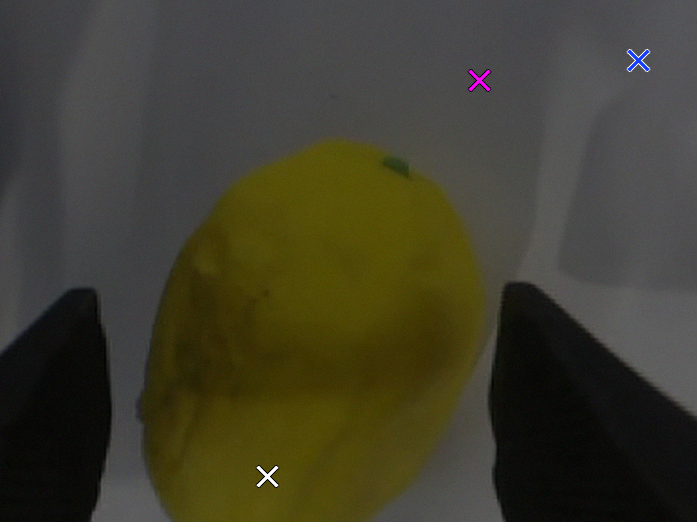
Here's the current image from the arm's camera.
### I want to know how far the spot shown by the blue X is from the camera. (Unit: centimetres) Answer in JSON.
{"value_cm": 13.7}

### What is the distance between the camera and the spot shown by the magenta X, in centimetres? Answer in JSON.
{"value_cm": 14.8}

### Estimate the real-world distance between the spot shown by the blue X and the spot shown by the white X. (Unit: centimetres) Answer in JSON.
{"value_cm": 8.4}

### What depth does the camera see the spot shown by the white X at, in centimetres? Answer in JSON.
{"value_cm": 12.9}

